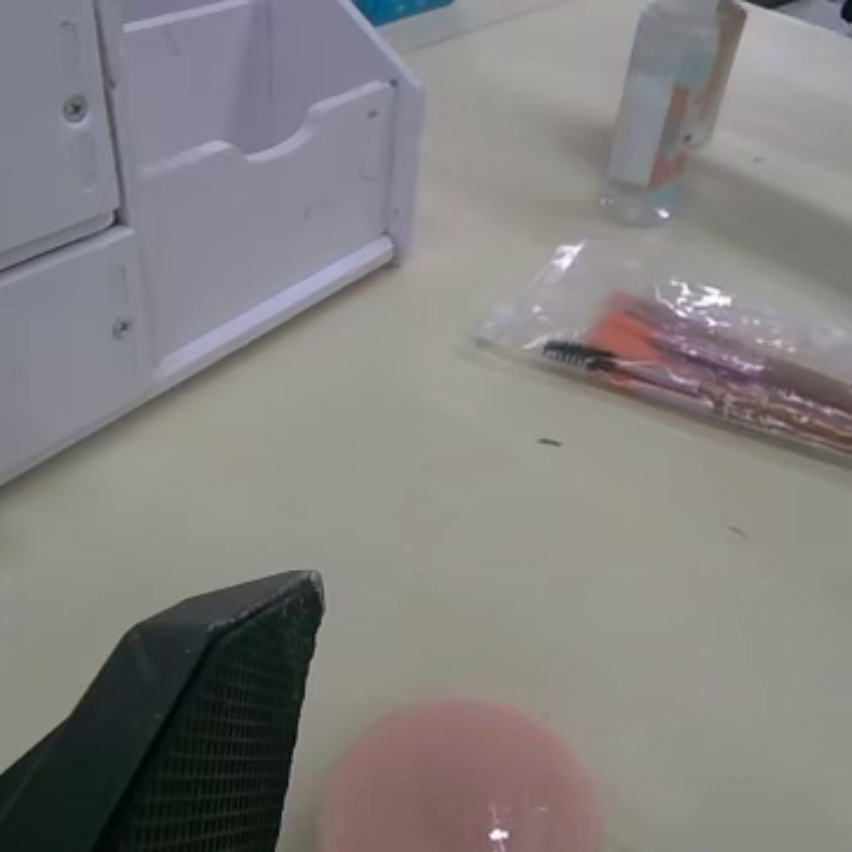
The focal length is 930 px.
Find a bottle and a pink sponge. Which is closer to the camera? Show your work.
Bottle: pixel (677, 43), depth: about 35.0 cm
Pink sponge: pixel (458, 817), depth: about 18.2 cm
Depths: 18.2 < 35.0
Closer: pink sponge
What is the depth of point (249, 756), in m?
0.079
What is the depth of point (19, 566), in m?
0.219
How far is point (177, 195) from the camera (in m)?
0.238
